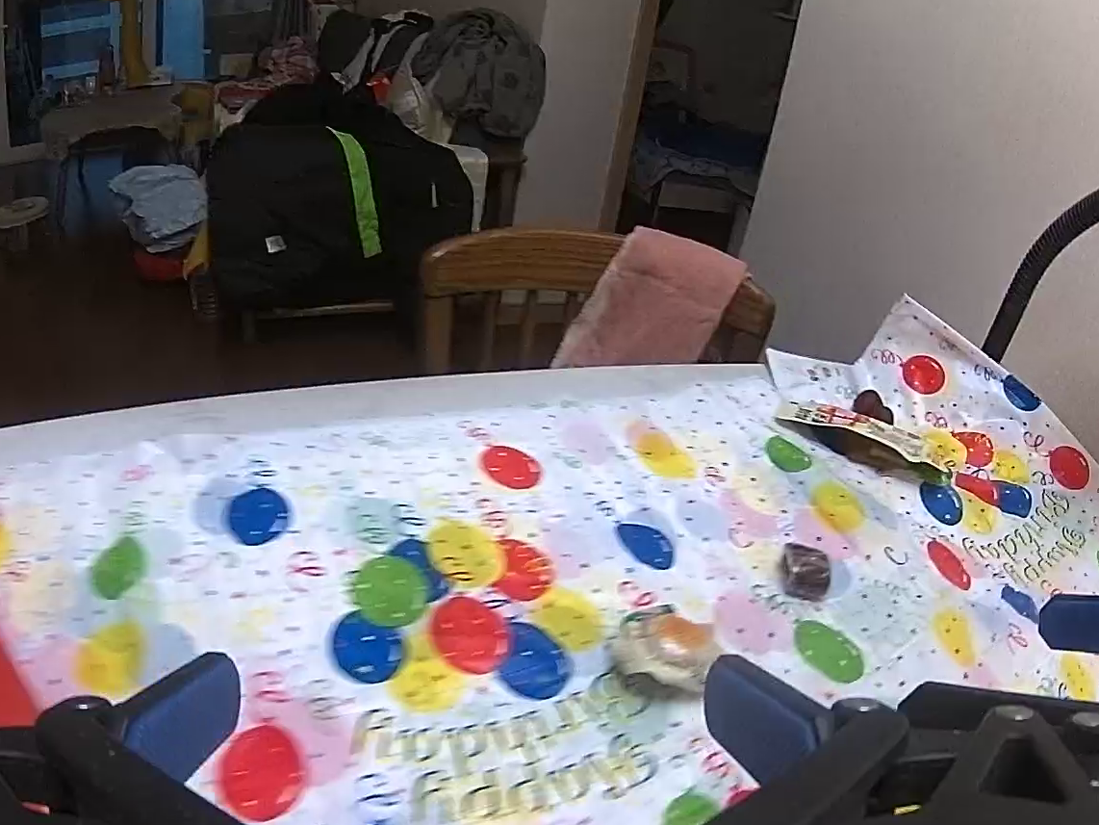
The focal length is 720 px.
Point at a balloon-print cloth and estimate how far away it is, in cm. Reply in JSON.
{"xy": [414, 591], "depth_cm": 40.7}
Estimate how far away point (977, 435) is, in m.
0.570
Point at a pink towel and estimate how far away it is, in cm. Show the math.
Location: (654, 308)
Opposite edges: (597, 285), (705, 347)
Size in pixels = √((705 − 597)² + (347 − 285)²) = 125 px
Actual size ≈ 15.5 cm
Depth = focal length × actual size ÷ size in pixels = 720 × 15.5 ÷ 125 = 89.3 cm
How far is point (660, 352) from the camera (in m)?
0.867
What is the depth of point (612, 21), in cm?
173.5
